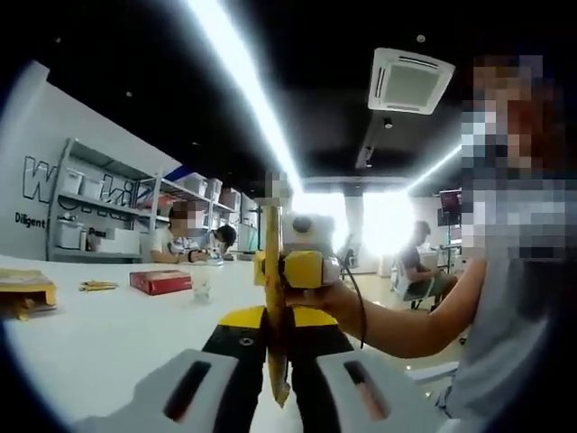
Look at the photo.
1. Say how much deeper pixel 352,136 sits than the red box at 160,280.
A. 417 cm
B. 257 cm
C. 675 cm
D. 159 cm
B
2. Would you say the thin yellow coffee pouch at 274,297 lies more than 20 cm from where the camera is?
A. No
B. Yes
A
3. Which is further off, pixel 233,207 or pixel 379,78?
A. pixel 233,207
B. pixel 379,78
A
